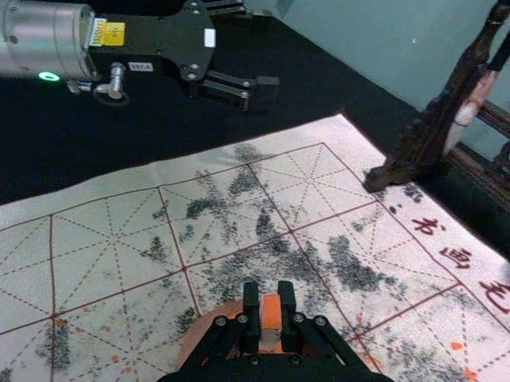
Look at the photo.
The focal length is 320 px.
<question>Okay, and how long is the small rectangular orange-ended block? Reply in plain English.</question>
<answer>The true length of the small rectangular orange-ended block, not its pixel size, is 0.7 in.</answer>
